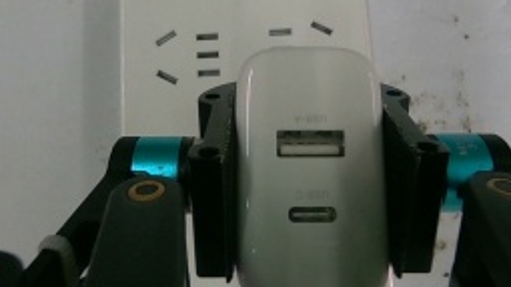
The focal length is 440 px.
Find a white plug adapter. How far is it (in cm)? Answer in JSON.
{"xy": [311, 211], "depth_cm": 8.4}
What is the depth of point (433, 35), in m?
0.178
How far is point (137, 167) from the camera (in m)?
0.083
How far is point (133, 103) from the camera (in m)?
0.148
